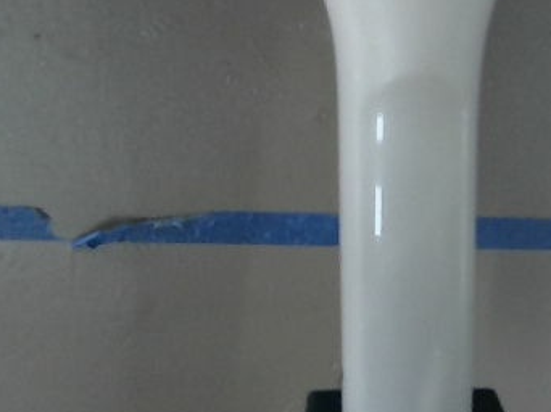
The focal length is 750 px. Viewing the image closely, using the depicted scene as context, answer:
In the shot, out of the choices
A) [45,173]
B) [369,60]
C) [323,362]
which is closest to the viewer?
[369,60]

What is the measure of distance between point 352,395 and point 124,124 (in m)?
0.087

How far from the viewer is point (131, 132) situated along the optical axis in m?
0.180

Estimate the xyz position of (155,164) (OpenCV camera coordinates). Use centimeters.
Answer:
(-2.9, -1.0, 18.4)

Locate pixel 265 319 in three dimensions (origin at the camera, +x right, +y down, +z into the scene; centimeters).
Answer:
(-0.3, 3.1, 20.7)

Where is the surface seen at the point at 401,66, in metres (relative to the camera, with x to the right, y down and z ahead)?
(0.019, -0.021, 0.111)

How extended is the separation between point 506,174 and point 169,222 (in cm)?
8.6

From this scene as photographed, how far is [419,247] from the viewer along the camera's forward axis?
0.118 meters

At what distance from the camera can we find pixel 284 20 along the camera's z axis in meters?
0.166

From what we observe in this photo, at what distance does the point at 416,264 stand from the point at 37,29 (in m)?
0.102

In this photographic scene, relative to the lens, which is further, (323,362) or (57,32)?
(323,362)

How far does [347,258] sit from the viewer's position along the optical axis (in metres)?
0.126

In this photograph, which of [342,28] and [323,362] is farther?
[323,362]

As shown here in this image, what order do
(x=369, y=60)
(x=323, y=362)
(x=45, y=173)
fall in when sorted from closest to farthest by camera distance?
(x=369, y=60) < (x=45, y=173) < (x=323, y=362)

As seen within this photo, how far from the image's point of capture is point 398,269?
0.119 m

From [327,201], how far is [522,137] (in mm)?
51

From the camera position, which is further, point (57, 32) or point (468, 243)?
point (57, 32)

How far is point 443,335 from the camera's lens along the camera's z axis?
12.3cm

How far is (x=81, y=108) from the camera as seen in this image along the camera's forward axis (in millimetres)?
177

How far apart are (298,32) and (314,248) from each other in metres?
0.058

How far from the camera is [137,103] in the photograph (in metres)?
0.176

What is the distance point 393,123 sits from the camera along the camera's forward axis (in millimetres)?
114

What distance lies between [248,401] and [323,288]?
45 millimetres
